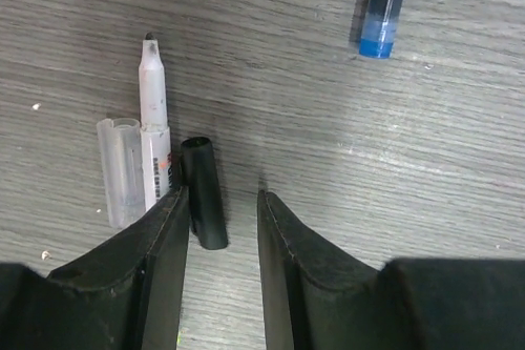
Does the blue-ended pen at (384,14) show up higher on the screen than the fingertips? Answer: yes
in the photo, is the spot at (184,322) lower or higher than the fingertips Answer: lower
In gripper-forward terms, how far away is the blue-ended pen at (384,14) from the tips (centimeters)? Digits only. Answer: 2.3
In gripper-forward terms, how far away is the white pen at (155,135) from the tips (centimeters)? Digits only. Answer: 1.0
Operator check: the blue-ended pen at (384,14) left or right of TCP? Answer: right
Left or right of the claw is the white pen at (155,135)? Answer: left
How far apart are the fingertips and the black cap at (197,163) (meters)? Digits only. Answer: 0.017
